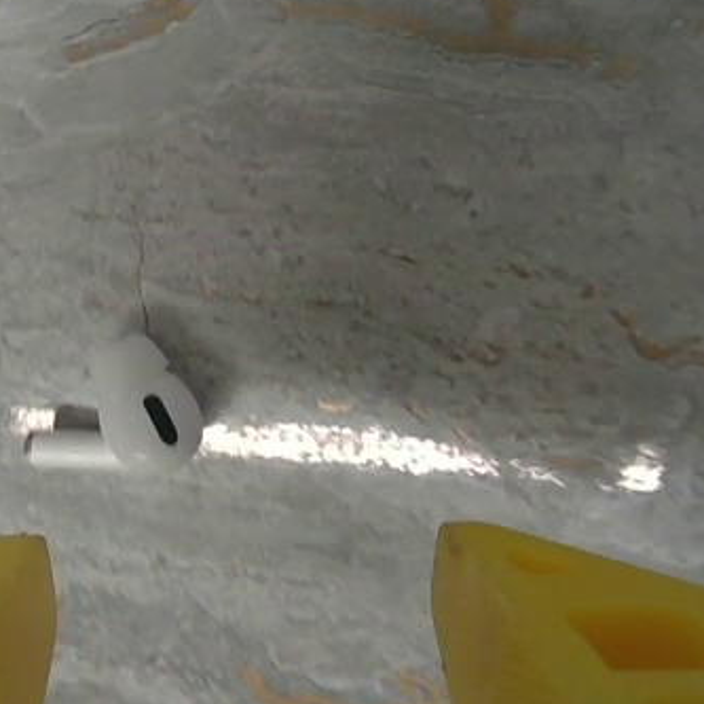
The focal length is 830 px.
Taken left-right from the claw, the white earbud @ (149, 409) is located 1.4 cm to the left.
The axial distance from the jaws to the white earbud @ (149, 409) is 3.3 cm.
